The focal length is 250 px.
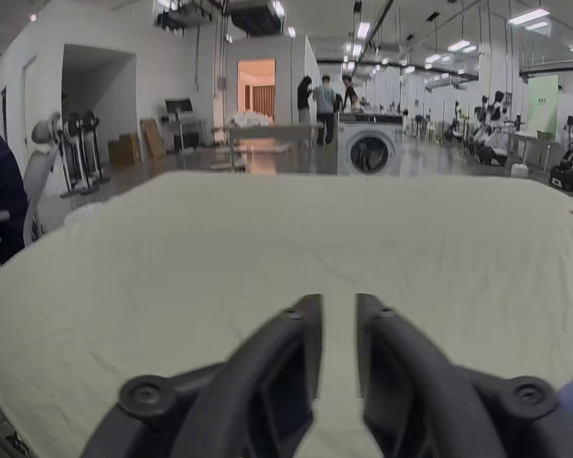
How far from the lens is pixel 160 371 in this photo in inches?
10.48

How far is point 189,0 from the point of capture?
4.13 meters

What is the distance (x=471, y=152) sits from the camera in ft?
14.10

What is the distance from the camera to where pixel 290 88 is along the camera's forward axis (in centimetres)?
612.7

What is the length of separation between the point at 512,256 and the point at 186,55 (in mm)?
7613

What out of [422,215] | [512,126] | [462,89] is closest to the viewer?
[422,215]

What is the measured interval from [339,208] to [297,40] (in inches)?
273.69

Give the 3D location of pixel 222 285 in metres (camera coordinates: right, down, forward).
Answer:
(-0.114, 0.100, 0.426)

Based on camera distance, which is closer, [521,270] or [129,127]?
[521,270]

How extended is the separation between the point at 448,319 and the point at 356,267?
192 mm

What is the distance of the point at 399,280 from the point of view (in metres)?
0.40

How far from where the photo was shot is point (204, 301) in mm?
389

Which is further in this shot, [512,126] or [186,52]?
[186,52]

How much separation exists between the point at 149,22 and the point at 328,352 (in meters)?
7.26

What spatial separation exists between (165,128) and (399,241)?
6377 millimetres

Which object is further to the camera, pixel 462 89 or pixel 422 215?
pixel 462 89

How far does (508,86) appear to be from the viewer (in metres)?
4.04

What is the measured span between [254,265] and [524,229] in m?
0.71

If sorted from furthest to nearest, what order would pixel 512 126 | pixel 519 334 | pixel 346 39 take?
pixel 346 39 > pixel 512 126 > pixel 519 334

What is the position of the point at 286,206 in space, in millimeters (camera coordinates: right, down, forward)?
(1, -68, 746)

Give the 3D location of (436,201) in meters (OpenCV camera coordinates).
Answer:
(0.491, -0.080, 0.710)

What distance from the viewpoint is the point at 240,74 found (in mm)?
6516

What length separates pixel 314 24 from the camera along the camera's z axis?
260.77 inches
